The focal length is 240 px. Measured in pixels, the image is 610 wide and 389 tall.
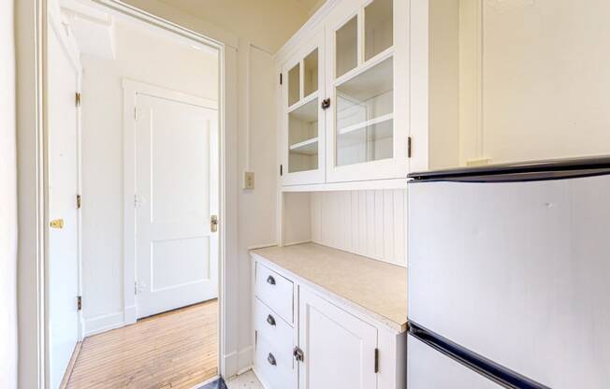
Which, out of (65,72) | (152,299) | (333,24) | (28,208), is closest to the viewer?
(28,208)

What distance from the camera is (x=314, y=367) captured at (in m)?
1.02

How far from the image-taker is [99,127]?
1.96 meters

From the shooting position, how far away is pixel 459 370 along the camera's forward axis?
56 cm

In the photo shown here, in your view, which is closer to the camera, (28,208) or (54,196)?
(28,208)

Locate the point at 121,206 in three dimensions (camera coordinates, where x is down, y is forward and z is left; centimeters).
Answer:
(10, 206, 161)

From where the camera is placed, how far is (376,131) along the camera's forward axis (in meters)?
1.08

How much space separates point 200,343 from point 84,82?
2.29 meters

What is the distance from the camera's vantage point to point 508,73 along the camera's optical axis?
0.90m

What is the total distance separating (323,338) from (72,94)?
2.24 metres

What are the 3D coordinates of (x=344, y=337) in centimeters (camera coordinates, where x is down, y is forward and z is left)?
(53, 87, -15)

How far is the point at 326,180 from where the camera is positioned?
1.31 metres

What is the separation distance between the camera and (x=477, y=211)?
1.75 feet

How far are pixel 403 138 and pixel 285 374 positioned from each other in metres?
1.28

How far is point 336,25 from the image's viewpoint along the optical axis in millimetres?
1210

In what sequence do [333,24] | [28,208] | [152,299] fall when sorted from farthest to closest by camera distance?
[152,299] > [333,24] > [28,208]

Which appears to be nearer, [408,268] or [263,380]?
[408,268]

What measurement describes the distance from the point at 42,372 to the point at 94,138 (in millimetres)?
1678

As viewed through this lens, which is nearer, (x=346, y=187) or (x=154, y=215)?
(x=346, y=187)

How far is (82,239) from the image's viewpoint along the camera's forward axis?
189cm

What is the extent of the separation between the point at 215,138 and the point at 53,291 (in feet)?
5.79

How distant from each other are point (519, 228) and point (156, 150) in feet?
8.48

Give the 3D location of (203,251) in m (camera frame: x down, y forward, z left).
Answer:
(0.60, 2.51, 1.08)
